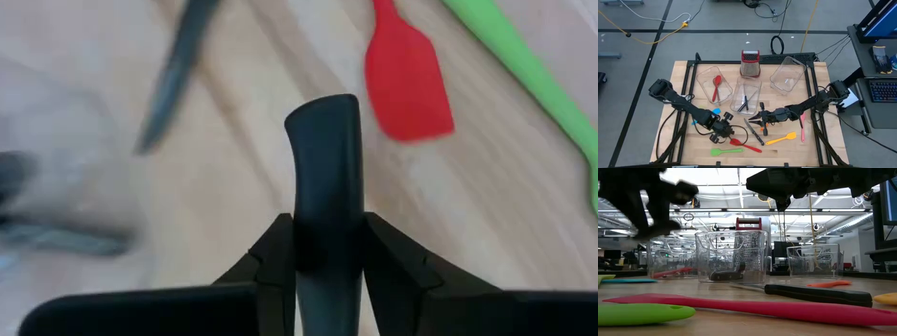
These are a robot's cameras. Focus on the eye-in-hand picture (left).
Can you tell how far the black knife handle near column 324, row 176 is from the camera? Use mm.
About 91 mm from the camera.
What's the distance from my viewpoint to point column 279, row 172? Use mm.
Somewhere near 172 mm.
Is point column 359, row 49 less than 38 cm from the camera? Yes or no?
Yes.
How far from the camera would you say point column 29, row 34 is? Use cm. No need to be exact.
21 cm from the camera.
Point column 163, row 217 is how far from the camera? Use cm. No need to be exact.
It's 19 cm away.
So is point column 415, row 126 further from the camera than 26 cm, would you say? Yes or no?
No.
